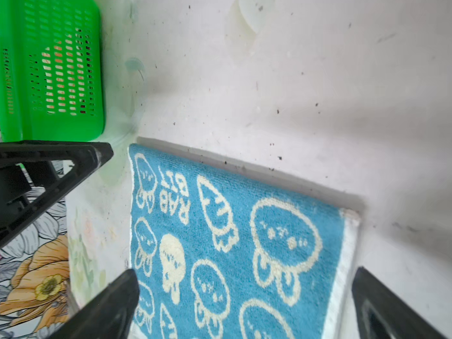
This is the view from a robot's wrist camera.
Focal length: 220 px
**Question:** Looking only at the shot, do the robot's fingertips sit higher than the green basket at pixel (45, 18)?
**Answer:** no

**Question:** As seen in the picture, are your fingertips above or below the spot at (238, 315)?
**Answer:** above

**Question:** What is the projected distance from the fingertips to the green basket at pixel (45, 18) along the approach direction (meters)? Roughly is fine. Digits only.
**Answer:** 0.24

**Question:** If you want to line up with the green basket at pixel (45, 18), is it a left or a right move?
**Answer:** left

